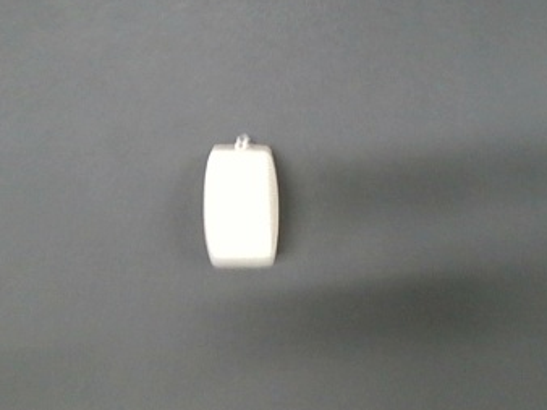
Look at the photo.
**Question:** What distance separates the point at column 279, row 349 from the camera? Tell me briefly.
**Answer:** 37.2 centimetres from the camera.

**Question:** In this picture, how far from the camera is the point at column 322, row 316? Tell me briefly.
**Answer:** Roughly 36.7 centimetres from the viewpoint.

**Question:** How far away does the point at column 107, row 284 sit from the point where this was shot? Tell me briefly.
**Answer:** 36.8 centimetres.

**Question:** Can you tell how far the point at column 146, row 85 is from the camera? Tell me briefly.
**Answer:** About 34.5 centimetres from the camera.

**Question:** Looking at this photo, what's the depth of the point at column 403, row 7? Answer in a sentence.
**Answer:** The point at column 403, row 7 sits about 33.3 centimetres away.

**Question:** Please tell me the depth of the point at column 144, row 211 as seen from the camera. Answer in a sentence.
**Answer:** It's about 35.9 centimetres away.

